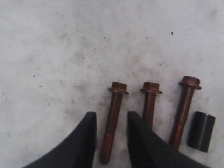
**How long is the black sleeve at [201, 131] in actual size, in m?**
0.033

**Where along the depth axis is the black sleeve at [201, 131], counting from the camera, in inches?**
6.2

